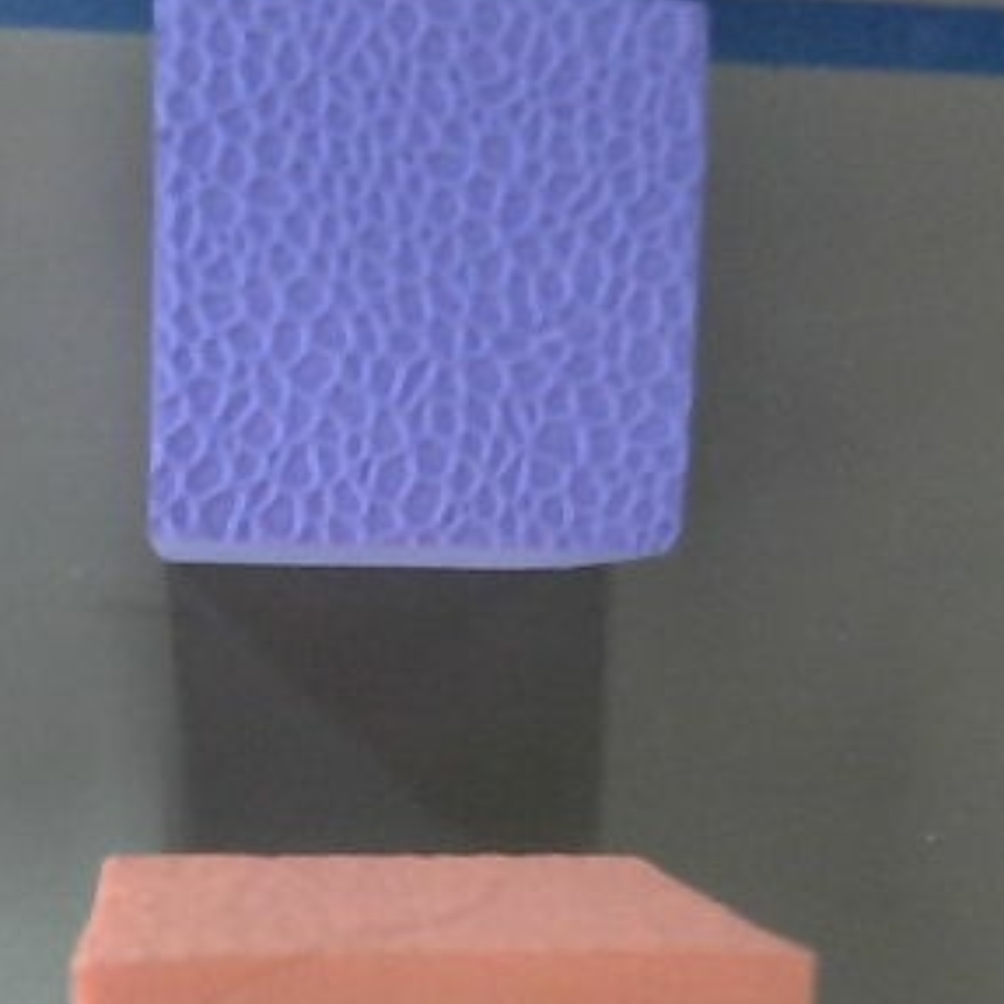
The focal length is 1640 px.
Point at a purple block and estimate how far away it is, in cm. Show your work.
Pixel: (425, 183)
Opposite edges: (156, 271), (695, 275)
Size in the image = √((695 − 156)² + (275 − 271)²) = 539 px
Physical size ≈ 5.7 cm
Depth = focal length × physical size ÷ size in the image = 1640 × 5.7 ÷ 539 = 17.3 cm
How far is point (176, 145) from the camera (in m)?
0.17
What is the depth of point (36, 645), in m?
0.24
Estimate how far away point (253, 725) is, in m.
0.24
